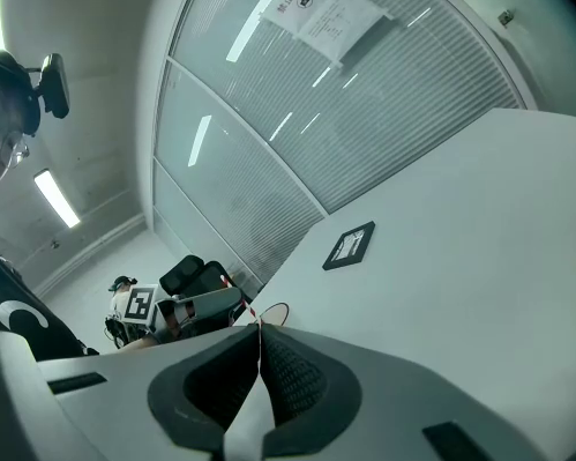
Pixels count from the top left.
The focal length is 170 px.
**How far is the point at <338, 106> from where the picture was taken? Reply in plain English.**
Relative to the camera, the point at <338, 106> sits at a depth of 700 millimetres.

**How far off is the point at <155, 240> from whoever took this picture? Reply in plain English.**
The point at <155, 240> appears at a camera distance of 2973 millimetres.

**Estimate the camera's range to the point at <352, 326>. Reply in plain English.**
The distance between the camera and the point at <352, 326> comes out to 245 millimetres.

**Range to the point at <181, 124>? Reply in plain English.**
From the lens, the point at <181, 124> is about 1144 millimetres away.

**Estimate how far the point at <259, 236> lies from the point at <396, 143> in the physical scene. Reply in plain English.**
Measured in 3D, the distance from the point at <396, 143> to the point at <259, 236> is 1107 millimetres.

